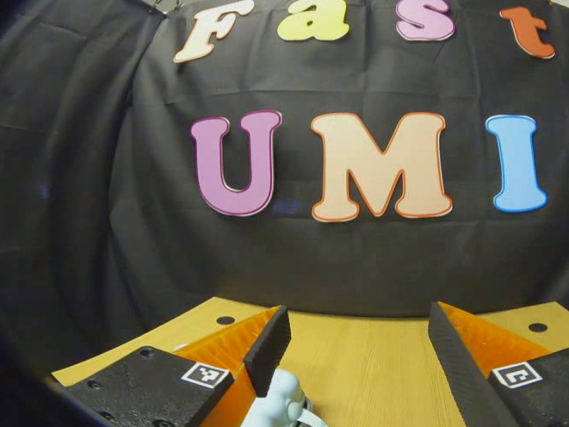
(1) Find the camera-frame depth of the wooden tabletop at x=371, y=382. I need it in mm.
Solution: about 405 millimetres
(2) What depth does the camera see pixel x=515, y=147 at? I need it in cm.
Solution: about 50.6 centimetres
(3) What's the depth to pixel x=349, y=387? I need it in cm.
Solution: about 40.0 centimetres
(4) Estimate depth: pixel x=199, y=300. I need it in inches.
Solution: about 35.2 inches
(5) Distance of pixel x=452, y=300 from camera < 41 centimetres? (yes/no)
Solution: no
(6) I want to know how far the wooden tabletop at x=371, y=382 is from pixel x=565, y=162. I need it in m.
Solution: about 0.819 metres
